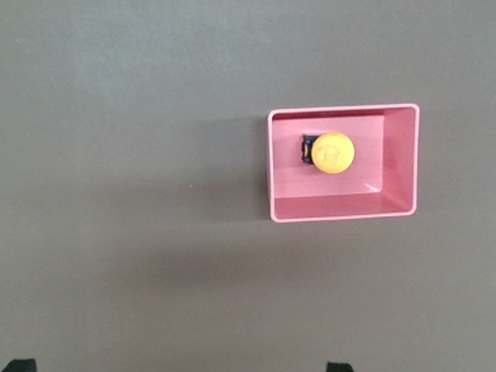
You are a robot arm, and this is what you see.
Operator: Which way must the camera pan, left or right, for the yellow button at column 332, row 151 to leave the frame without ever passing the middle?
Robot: Left.
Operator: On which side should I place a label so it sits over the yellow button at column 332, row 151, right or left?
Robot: Right.
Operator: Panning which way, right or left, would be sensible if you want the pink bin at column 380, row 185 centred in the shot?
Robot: Right.
